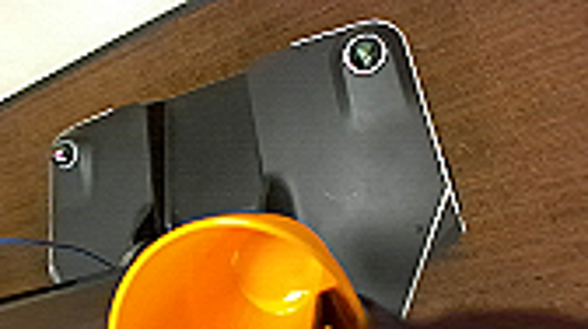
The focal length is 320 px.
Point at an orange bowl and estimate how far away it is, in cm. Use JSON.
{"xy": [236, 281], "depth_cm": 17.7}
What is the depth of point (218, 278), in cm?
16.8
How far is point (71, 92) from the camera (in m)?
0.896
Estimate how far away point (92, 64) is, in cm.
87.2
